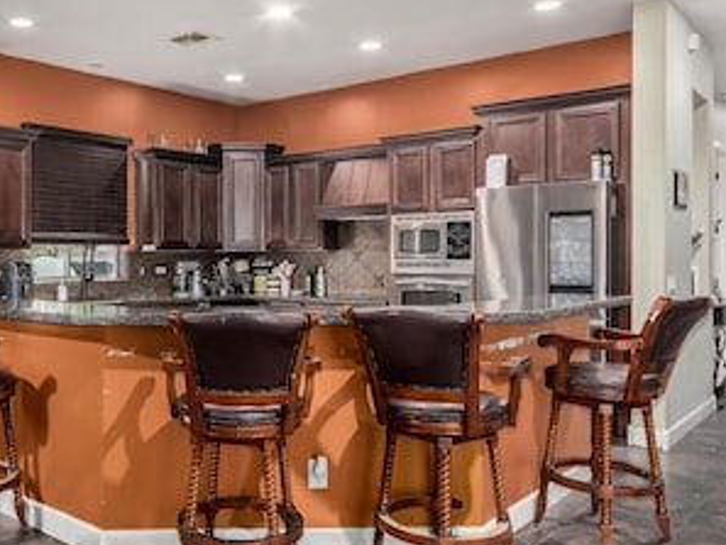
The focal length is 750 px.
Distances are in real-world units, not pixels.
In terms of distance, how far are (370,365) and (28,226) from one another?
376 centimetres

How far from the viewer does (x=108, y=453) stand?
2976mm

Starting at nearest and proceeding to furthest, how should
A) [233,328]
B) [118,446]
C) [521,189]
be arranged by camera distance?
[233,328]
[118,446]
[521,189]

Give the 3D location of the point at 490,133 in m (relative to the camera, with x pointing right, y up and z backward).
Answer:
(0.93, 1.08, -6.05)

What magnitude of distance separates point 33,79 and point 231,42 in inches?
69.5

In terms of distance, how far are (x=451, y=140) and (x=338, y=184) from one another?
1241mm

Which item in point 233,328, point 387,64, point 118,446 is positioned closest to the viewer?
point 233,328

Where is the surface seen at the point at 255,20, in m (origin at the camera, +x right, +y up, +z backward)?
(-0.77, 1.78, -5.19)

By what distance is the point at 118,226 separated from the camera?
6469 millimetres

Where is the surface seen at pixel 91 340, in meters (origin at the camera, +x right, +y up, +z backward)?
(-1.14, -0.29, -2.98)

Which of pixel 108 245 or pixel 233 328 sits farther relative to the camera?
pixel 108 245

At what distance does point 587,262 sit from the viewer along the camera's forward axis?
542 cm

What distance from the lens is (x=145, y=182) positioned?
6669mm

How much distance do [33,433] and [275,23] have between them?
11.0 ft

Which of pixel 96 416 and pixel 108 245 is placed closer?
pixel 96 416

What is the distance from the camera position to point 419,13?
5238 mm

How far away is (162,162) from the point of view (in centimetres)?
674

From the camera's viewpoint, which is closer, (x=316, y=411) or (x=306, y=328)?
(x=306, y=328)

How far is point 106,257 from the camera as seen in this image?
661cm

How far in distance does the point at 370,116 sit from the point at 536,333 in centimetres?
396

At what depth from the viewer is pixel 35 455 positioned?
325cm

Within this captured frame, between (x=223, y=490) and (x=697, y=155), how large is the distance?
16.8ft

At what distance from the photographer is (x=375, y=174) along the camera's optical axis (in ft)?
22.4
